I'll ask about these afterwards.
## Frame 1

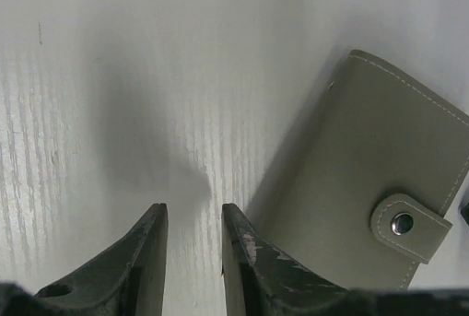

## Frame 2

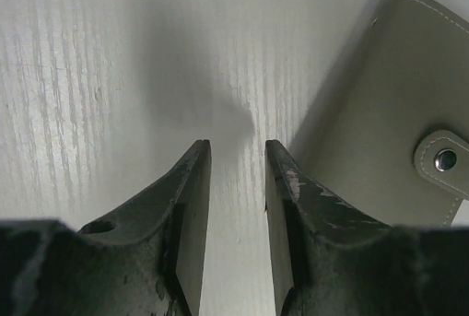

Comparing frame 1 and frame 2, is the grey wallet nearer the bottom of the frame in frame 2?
No.
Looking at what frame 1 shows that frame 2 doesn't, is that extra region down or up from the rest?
Up.
